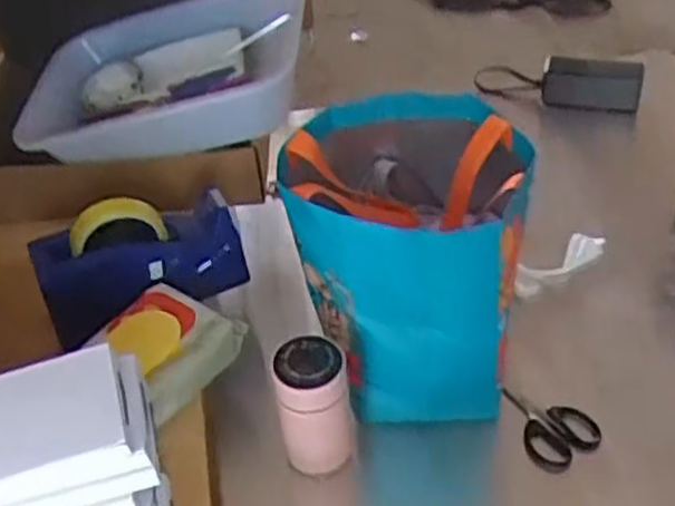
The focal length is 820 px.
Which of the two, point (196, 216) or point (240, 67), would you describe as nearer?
point (196, 216)

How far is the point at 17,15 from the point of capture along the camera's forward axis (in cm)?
137.8

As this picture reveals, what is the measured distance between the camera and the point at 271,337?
1.034 metres

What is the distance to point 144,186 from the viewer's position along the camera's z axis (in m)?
0.988

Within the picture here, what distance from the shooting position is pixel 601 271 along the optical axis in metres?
0.970

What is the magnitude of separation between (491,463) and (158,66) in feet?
2.630

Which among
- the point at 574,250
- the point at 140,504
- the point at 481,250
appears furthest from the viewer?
the point at 574,250

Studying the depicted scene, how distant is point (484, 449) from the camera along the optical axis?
809mm

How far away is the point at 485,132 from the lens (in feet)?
2.377

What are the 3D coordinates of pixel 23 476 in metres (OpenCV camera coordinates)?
(-0.200, 0.143, 0.518)

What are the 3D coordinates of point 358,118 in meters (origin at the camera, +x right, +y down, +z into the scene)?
(0.021, -0.135, 0.827)

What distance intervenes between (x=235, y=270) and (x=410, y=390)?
0.227 m

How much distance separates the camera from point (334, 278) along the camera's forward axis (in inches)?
28.10

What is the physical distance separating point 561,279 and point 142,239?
0.468m

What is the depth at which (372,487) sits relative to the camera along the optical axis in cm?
83.3

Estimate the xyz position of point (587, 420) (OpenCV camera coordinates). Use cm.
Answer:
(23.6, 15.9, 78.9)

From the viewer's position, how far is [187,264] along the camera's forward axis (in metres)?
0.863

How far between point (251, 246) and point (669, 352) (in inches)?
19.15

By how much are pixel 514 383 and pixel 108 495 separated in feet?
1.368

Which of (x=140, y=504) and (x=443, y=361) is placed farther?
(x=443, y=361)

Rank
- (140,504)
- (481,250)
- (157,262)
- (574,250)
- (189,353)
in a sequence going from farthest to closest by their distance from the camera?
(574,250), (157,262), (189,353), (481,250), (140,504)

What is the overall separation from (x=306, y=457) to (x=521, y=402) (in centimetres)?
21.9

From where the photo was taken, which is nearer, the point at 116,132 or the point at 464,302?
the point at 464,302
